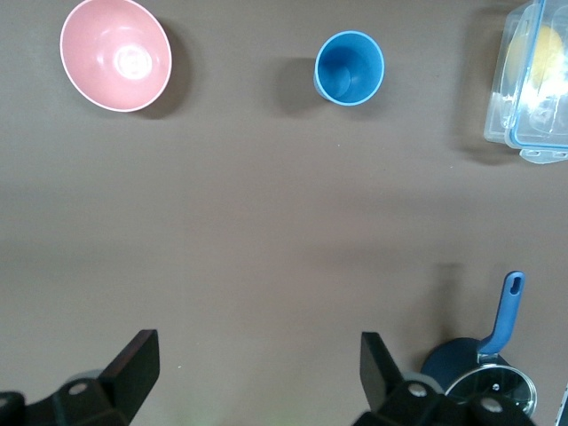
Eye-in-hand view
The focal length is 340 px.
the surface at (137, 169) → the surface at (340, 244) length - 0.342 m.
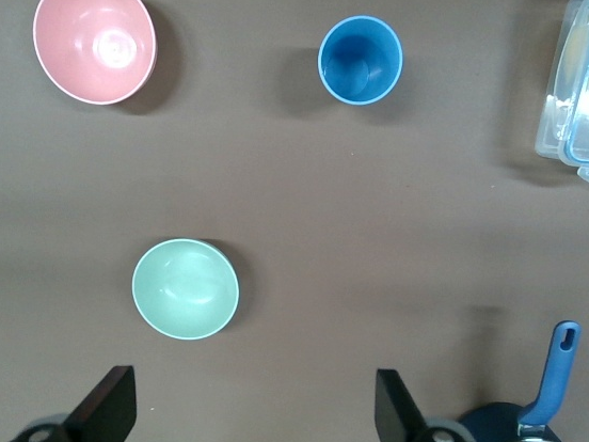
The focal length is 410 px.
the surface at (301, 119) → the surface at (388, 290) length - 0.260 m.
